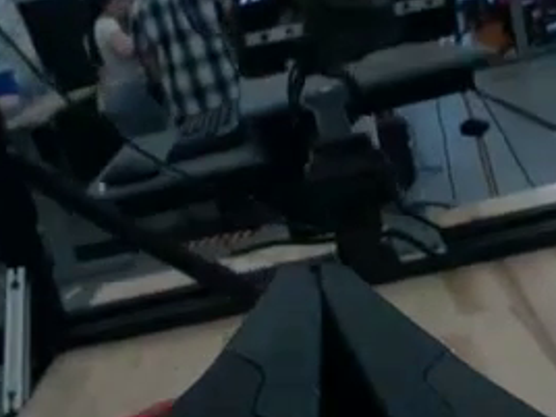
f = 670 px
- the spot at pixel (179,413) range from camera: 61 mm.
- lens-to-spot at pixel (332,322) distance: 86 mm.
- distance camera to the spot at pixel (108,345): 748 mm.
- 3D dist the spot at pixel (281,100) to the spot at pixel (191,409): 1149 mm.
